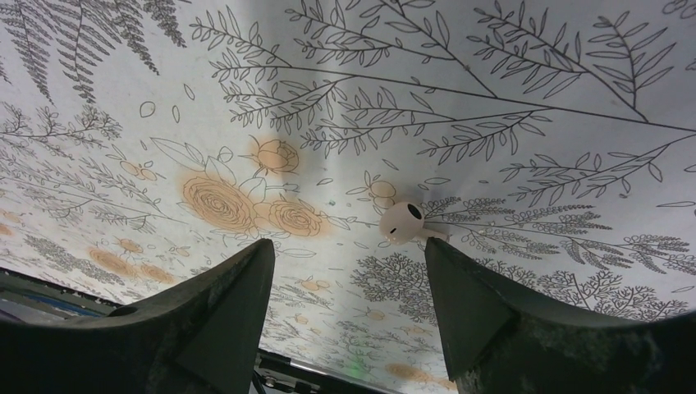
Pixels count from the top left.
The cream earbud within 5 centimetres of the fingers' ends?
yep
